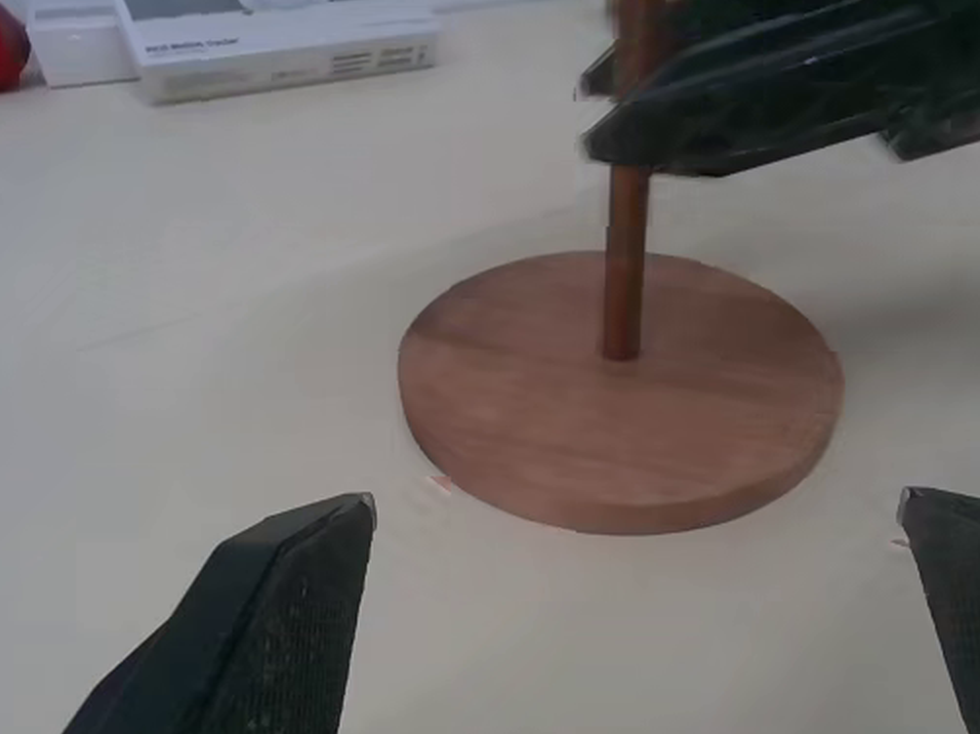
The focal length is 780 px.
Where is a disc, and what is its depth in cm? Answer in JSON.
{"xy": [686, 436], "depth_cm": 20.9}
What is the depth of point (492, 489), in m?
0.198
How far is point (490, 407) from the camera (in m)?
0.216
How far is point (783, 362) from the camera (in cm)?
23.8
